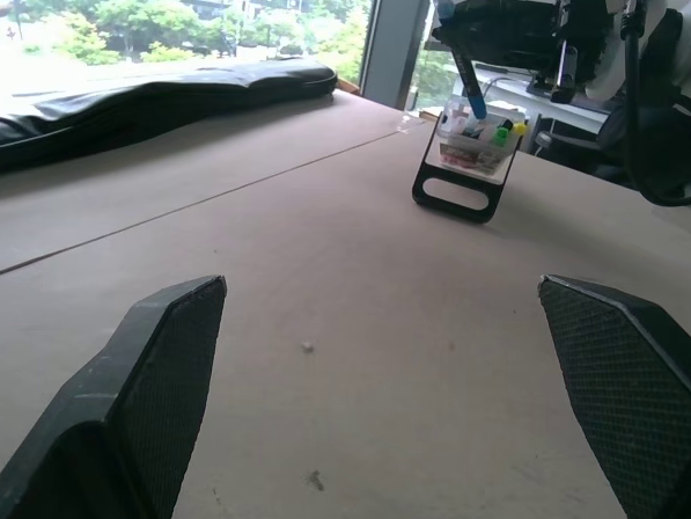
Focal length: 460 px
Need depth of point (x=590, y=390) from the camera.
8.2 cm
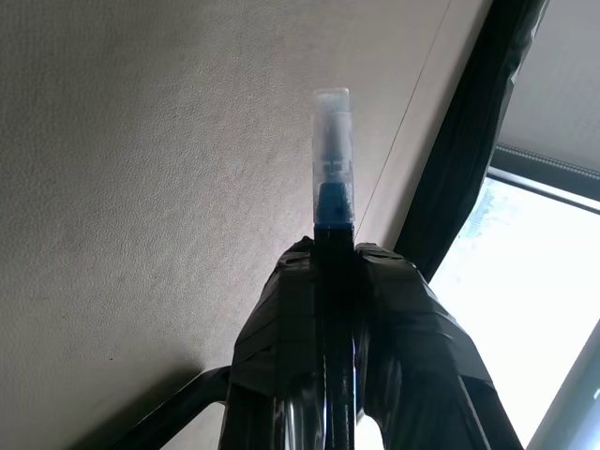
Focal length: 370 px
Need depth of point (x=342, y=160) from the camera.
8.9 cm
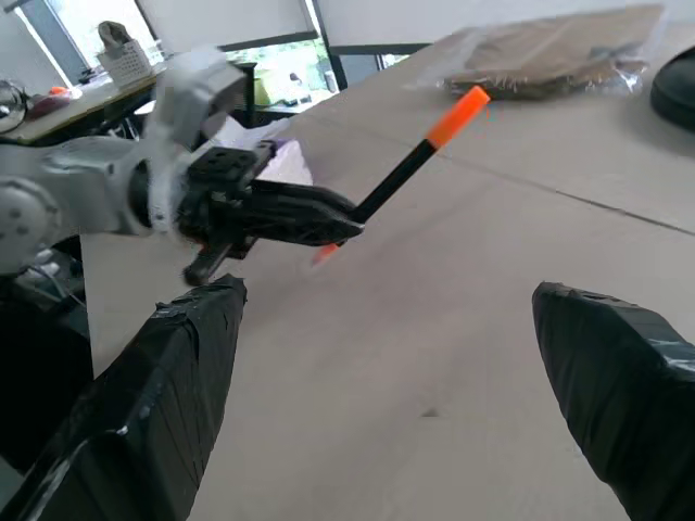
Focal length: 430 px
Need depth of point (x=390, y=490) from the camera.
19.7 cm
